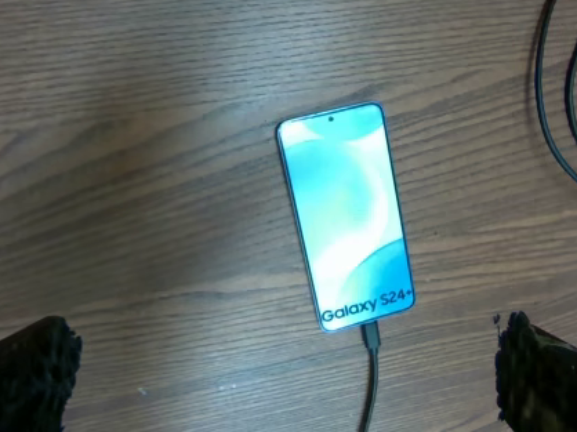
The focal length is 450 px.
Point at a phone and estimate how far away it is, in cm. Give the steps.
Location: (333, 141)
Endpoints: (327, 112), (373, 320)
Size in pixels = √((373 − 327)² + (320 − 112)²) = 213 px
Actual size ≈ 15.6 cm
Distance from the camera = focal length × actual size / size in pixels = 450 × 15.6 / 213 = 33.0 cm
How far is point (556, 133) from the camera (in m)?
0.346
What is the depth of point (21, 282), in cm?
29.3
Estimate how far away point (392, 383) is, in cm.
35.6
